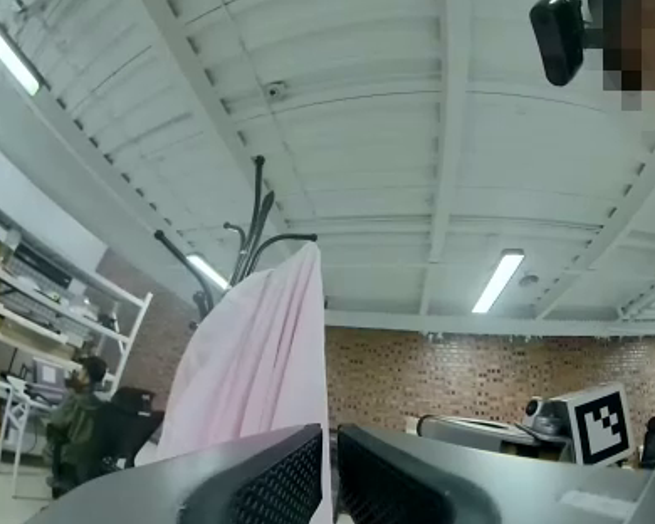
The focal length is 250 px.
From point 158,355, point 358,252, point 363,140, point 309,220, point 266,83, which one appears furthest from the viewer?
point 158,355

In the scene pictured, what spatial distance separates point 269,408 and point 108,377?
9.508ft

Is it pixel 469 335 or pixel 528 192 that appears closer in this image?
pixel 528 192

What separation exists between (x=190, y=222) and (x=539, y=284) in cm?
432.3

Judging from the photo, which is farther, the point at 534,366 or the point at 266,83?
the point at 534,366

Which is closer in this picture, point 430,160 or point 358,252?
point 430,160

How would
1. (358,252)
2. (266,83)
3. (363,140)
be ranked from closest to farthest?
(266,83)
(363,140)
(358,252)

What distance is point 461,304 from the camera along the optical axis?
127.19 inches

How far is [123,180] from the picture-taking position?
2.261m

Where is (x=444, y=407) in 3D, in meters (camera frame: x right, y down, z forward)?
(1.456, 1.765, 2.667)

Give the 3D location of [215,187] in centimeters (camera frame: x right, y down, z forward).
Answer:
(-105.0, -72.5, 227.9)

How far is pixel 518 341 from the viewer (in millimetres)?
2865

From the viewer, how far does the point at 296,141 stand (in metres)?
1.790

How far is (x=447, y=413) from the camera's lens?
2613 mm

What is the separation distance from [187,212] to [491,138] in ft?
9.544

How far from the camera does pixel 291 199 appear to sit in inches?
89.75

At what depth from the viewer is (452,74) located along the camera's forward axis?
3.531 feet

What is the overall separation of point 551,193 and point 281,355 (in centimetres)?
239.9

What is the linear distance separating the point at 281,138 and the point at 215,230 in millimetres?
1553

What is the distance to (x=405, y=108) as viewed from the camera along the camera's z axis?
4.775 feet

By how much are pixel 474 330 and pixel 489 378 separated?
2.231 feet

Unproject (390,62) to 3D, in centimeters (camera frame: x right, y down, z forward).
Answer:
(35.0, -113.0, 124.3)

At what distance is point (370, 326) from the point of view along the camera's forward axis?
137.52 inches
